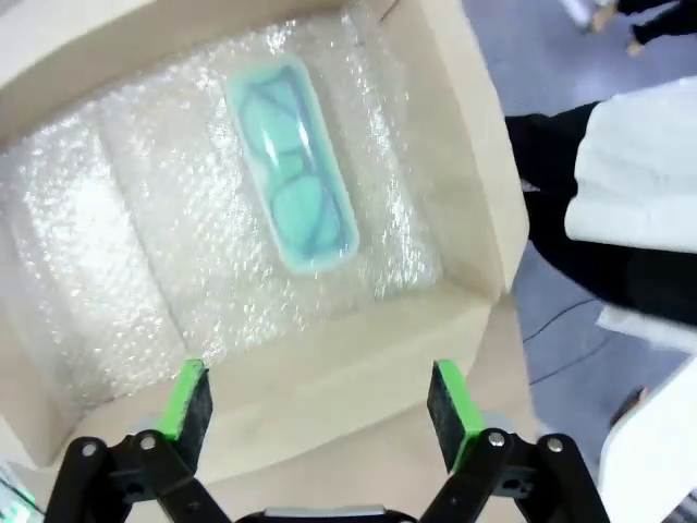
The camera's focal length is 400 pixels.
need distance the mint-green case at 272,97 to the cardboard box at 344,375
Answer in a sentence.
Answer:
The direct distance between the mint-green case at 272,97 and the cardboard box at 344,375 works out to 8 inches.
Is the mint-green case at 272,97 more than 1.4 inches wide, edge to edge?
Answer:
yes
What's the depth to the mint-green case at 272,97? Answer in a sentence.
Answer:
The mint-green case at 272,97 has a depth from the camera of 10 inches.
